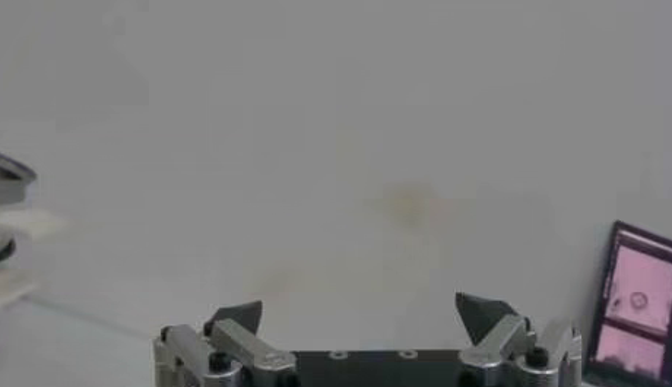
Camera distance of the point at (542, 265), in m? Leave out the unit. 0.74
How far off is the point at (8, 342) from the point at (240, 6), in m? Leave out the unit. 0.53
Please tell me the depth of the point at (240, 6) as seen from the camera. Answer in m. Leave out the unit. 0.70
